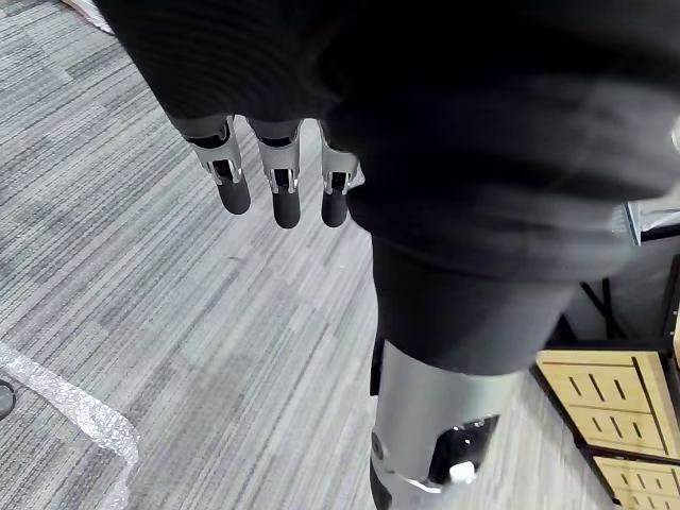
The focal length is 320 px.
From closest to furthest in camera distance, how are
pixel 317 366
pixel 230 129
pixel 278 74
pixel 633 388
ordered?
pixel 278 74 < pixel 230 129 < pixel 317 366 < pixel 633 388

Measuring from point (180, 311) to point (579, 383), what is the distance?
170.5 cm

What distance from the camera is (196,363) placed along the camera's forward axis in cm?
59.5

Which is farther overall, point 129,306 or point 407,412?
point 129,306

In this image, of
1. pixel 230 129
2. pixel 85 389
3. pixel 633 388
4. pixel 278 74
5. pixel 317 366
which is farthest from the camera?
pixel 633 388

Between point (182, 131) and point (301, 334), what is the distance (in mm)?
672

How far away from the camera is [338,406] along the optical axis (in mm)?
775

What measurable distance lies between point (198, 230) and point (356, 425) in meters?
0.588

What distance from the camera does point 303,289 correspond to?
764 mm

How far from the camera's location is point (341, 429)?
0.769 meters

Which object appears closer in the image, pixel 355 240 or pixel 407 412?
pixel 407 412

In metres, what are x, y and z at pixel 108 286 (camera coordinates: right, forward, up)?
(-0.399, 0.538, -0.035)

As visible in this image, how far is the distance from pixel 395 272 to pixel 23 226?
66.4cm

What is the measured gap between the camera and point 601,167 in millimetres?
75

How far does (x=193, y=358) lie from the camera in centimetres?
59.4

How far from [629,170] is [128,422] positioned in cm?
67.2

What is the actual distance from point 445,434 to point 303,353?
0.697 meters

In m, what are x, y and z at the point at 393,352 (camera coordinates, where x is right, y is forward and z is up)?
(0.011, 0.074, -0.020)

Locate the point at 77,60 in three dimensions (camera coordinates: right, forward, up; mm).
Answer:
(-489, 575, 371)

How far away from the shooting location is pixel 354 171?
0.465ft

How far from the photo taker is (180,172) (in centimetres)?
64.0

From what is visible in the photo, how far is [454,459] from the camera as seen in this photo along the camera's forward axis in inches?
2.82

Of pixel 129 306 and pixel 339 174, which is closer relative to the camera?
pixel 339 174
